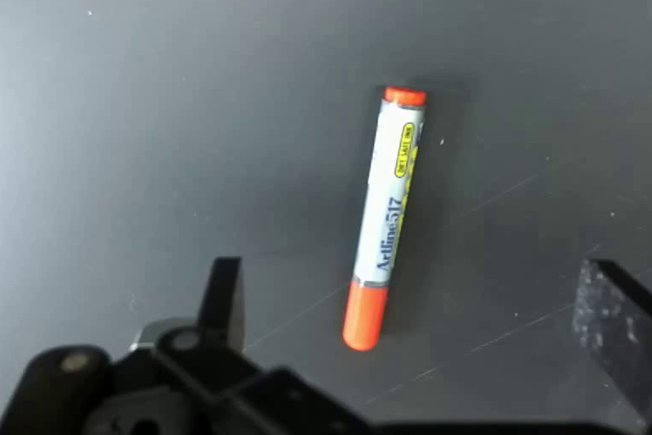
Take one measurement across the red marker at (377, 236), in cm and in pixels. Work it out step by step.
Physical size: about 13.0 cm
Endpoints: (356, 350), (406, 87)
Size in the image = sqrt((406 - 356)^2 + (350 - 87)^2) = 268 px
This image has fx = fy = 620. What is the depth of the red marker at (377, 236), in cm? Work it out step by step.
Depth = focal length * physical size / size in the image = 620 * 13.0 / 268 = 30.1 cm
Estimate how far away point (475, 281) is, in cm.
30.6
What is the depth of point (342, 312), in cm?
32.0
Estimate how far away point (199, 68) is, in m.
0.29
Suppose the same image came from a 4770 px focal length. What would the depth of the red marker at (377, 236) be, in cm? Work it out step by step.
Depth = focal length * physical size / size in the image = 4770 * 13.0 / 268 = 231.4 cm
